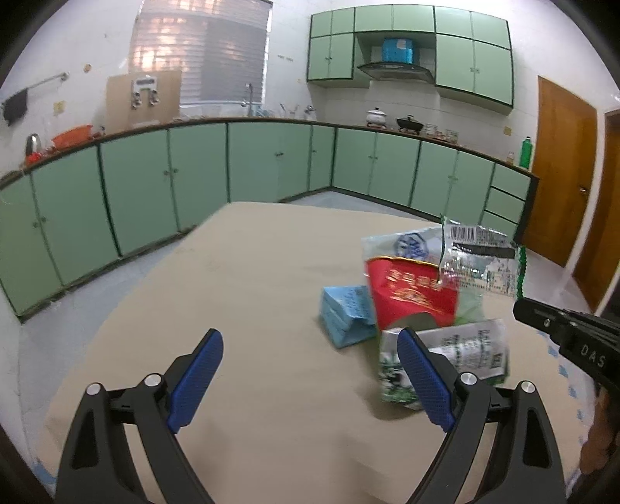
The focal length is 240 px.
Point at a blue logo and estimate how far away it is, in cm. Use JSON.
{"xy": [406, 244], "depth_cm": 23.6}
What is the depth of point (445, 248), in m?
0.173
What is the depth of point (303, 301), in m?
0.260
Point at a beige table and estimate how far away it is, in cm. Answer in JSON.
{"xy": [232, 271], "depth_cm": 29.7}
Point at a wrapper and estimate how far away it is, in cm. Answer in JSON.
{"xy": [481, 264], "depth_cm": 15.4}
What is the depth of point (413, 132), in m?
1.987
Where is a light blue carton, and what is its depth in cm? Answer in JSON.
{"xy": [344, 314], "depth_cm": 20.8}
